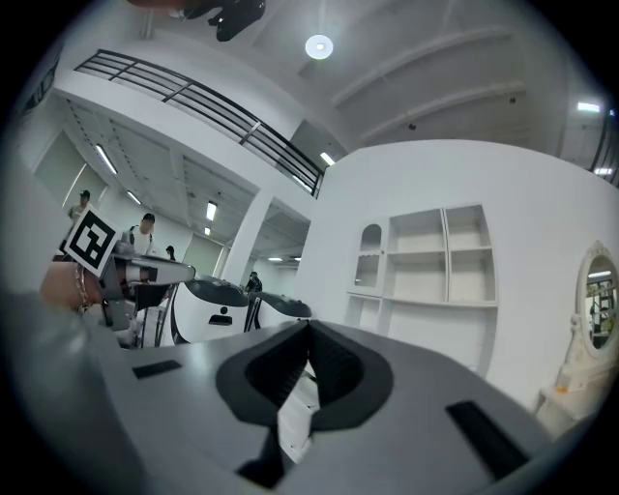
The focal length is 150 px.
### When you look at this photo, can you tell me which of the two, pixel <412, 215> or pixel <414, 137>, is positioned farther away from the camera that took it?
pixel <414, 137>

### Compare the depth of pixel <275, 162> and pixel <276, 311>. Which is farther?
pixel <275, 162>

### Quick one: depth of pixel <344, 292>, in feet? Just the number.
4.6

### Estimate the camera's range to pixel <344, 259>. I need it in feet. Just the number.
5.2

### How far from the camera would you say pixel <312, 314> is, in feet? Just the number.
5.3

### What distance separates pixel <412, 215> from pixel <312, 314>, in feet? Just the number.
4.7

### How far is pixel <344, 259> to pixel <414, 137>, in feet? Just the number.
14.4

